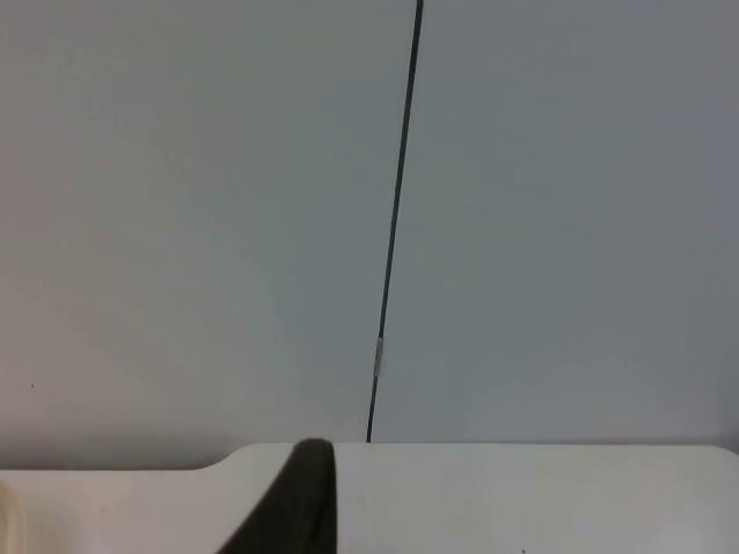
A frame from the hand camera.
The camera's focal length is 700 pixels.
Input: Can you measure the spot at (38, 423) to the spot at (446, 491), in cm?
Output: 36.9cm
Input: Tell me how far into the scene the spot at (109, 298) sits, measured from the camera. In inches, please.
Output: 21.1in
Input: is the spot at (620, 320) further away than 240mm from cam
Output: yes
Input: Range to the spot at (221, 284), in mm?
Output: 534mm
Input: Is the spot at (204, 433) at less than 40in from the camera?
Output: yes
